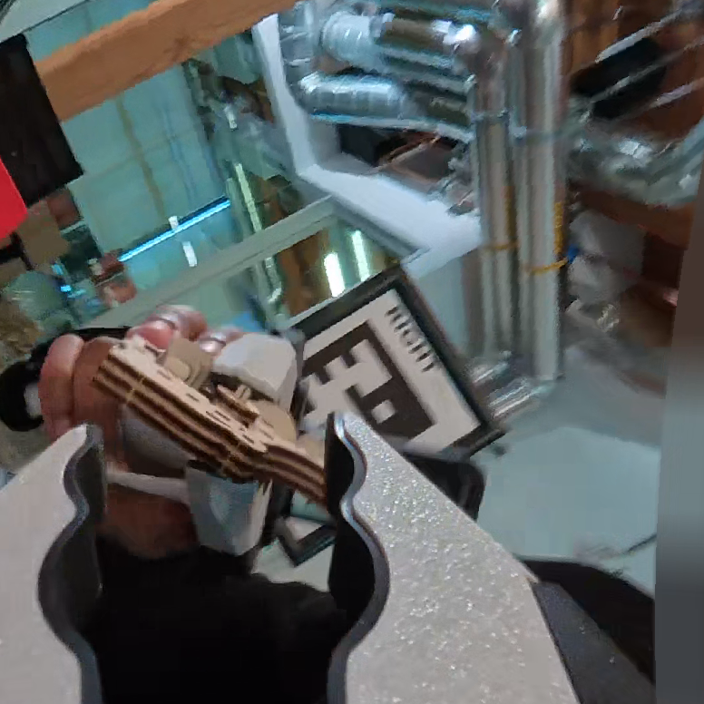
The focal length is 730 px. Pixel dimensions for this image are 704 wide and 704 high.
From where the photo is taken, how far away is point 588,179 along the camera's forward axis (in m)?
3.020

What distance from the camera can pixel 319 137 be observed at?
189.17 inches

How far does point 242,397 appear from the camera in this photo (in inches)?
7.09

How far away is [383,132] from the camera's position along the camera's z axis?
4.510m

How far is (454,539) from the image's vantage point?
0.337ft

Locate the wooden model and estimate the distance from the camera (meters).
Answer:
(207, 425), 0.154 meters

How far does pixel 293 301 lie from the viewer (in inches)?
202.32

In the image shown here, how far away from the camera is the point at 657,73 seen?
3.381 meters

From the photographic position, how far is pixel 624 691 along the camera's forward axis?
0.260 feet
